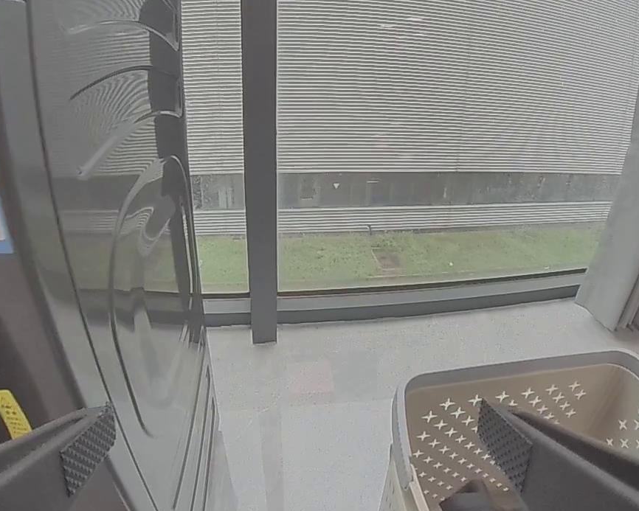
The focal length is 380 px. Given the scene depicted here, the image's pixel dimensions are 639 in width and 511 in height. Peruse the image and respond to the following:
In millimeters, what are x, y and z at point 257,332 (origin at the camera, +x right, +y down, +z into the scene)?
(-157, 199, 978)

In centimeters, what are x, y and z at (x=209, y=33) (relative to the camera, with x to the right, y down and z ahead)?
(-23.9, -48.7, 73.8)

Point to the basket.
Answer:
(541, 411)

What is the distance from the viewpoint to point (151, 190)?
1.100 ft

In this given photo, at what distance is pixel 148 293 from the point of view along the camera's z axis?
32.4 centimetres

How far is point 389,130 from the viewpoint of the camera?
945 mm

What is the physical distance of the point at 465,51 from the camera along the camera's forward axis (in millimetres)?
870

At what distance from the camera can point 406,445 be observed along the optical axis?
0.356 m

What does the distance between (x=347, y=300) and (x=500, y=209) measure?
1.761 ft

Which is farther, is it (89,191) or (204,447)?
(204,447)

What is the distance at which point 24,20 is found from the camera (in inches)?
4.70

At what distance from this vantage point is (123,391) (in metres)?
0.255

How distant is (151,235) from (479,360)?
35.27 inches

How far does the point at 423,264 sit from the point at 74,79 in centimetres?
108.7

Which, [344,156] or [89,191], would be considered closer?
[89,191]

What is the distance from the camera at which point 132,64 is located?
0.263 meters

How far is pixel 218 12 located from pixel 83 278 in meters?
0.755

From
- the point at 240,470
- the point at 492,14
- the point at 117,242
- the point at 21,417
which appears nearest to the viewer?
the point at 21,417
